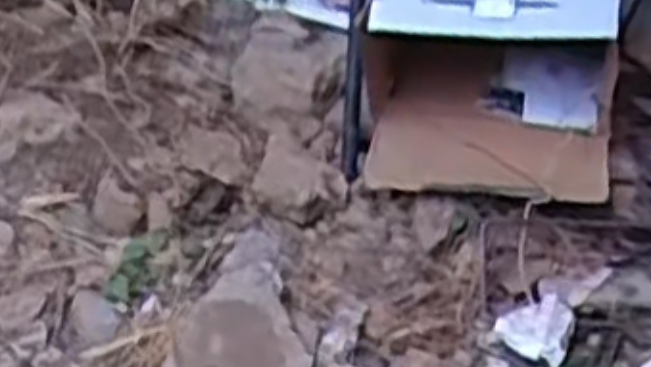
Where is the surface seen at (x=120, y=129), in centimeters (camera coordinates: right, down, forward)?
(-19.4, -5.1, 112.3)

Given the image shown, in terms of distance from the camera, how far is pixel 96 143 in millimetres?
1107

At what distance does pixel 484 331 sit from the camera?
98.3cm

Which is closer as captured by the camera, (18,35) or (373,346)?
(373,346)

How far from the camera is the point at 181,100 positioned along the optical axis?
3.837 ft

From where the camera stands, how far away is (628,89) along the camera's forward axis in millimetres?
1179

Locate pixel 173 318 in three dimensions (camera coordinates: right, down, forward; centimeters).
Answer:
(-12.6, 11.1, 98.3)

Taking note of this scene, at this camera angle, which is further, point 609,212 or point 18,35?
point 18,35

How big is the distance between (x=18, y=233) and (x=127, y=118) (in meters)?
0.16

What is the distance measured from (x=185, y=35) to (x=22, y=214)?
0.28 meters

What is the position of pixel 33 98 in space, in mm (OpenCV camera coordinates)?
(-281, -81, 1143)

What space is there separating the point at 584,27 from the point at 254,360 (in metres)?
0.42

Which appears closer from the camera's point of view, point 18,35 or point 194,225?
point 194,225

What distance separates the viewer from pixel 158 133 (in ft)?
3.71

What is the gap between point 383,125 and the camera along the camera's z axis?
3.594ft

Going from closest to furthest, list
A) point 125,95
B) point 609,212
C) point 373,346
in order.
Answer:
point 373,346
point 609,212
point 125,95

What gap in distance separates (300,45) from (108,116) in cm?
22.1

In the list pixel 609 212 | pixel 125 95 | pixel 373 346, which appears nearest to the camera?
pixel 373 346

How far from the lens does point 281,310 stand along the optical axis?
3.137 feet

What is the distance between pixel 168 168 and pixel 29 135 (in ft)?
0.46

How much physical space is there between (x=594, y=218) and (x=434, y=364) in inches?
8.24

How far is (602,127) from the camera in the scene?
1.12 m

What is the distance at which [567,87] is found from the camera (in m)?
1.11
